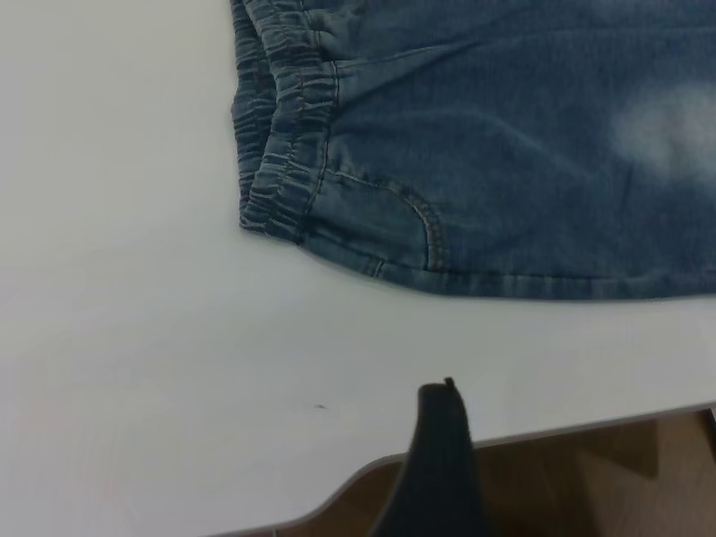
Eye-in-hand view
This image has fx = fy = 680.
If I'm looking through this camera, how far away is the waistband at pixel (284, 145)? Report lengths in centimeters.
45.3
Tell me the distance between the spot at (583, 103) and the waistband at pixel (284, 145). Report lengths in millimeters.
207
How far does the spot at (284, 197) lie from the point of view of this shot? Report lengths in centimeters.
44.7
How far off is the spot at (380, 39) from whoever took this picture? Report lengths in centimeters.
47.8
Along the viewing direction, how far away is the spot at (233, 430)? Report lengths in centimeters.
40.5
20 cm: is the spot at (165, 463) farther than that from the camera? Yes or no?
yes
